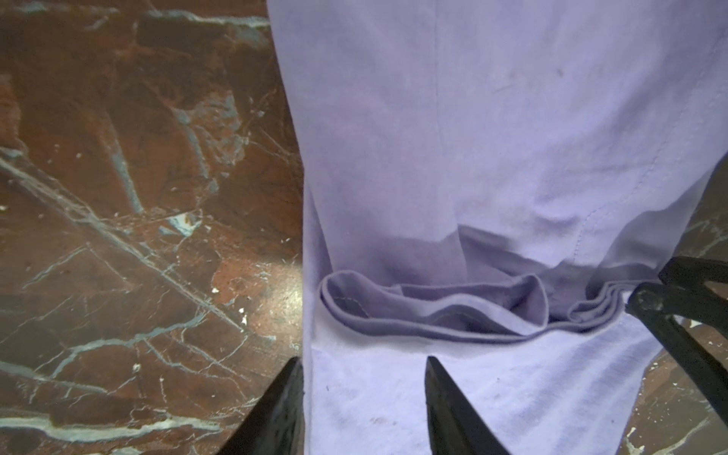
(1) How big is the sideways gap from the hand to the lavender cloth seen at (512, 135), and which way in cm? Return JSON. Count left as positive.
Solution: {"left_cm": -6.4}
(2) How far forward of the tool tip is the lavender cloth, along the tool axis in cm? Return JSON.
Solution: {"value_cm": 4.9}
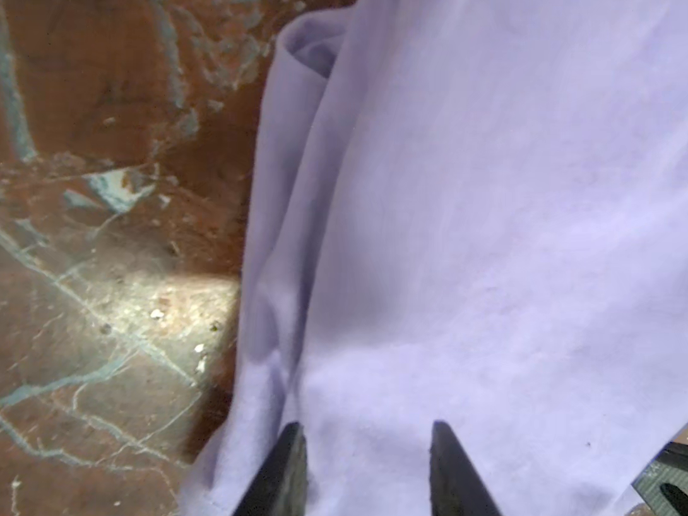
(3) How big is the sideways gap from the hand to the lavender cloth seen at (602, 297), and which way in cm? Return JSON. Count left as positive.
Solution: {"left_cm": -7.7}
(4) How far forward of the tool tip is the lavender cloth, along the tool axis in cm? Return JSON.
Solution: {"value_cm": 4.8}
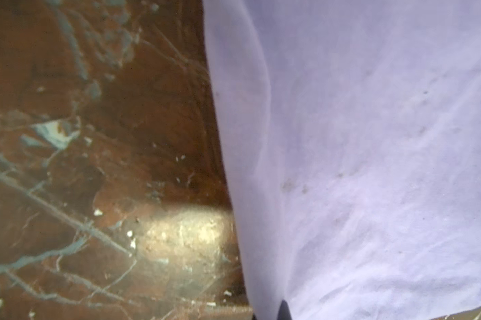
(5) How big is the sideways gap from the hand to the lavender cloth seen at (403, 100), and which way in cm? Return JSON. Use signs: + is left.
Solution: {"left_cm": -5.9}
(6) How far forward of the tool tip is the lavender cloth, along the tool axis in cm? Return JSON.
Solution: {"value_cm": 4.3}
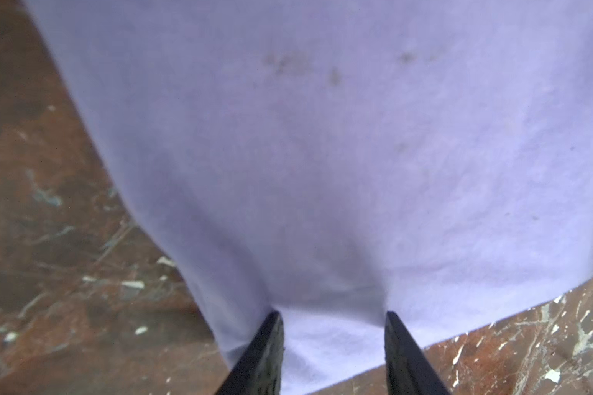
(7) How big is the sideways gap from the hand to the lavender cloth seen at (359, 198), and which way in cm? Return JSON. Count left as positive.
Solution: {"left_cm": -1.0}
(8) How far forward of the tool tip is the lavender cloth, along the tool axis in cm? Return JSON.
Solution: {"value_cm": 1.2}
